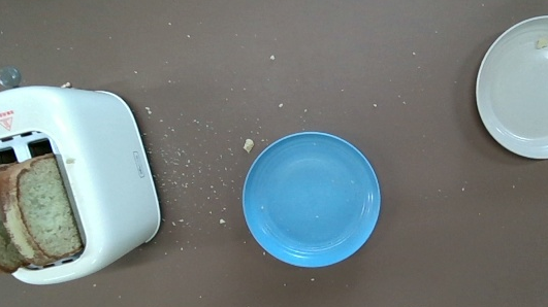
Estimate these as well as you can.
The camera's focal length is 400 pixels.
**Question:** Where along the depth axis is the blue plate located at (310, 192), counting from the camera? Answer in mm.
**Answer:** 590

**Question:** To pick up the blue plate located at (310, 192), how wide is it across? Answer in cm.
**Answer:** 19.6

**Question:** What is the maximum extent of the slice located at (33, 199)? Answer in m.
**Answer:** 0.105

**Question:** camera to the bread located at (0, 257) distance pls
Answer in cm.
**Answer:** 39.0

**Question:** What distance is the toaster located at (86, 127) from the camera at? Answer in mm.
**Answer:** 450

